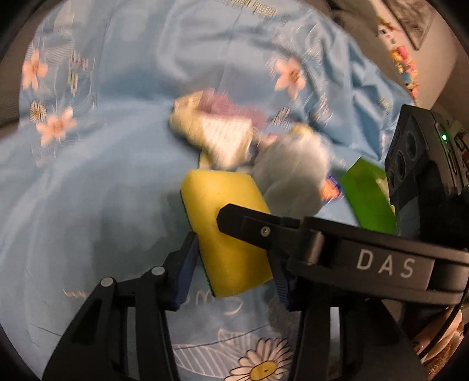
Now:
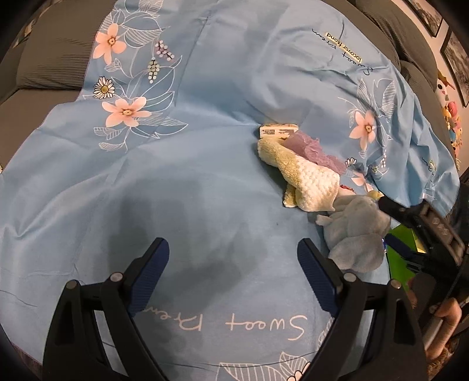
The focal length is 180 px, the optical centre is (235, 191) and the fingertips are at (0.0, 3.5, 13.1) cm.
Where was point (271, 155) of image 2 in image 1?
[178, 123]
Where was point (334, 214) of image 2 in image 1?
[257, 162]
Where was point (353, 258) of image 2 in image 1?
[286, 203]
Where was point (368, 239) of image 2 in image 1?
[296, 179]
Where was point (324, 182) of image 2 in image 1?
[232, 132]
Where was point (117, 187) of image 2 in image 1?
[49, 194]
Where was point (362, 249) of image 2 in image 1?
[293, 191]
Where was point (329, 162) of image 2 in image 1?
[240, 112]
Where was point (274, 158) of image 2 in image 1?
[180, 124]
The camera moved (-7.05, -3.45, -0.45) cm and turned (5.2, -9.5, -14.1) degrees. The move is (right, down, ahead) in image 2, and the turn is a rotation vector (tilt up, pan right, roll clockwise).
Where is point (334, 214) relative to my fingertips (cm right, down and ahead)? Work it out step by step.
Match in image 1: (257, 162)
Lens distortion: too large to triangulate
Depth ≈ 23.1 cm
Right of the camera ≈ 14.3 cm
Down from the camera ≈ 3.2 cm
Offset = (right, down, depth) − fingertips = (14.3, 3.2, 23.1) − (0.0, 3.5, 13.1) = (14.3, -0.3, 10.0) cm
Between the fingers? no
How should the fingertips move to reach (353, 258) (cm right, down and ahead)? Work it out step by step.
Match in image 1: (286, 203)
Lens distortion: too large to triangulate
Depth ≈ 17.3 cm
Right of the camera ≈ 14.4 cm
Down from the camera ≈ 8.1 cm
Offset = (right, down, depth) − fingertips = (14.4, 8.1, 17.3) − (0.0, 3.5, 13.1) = (14.4, 4.6, 4.2) cm
Between the fingers? no
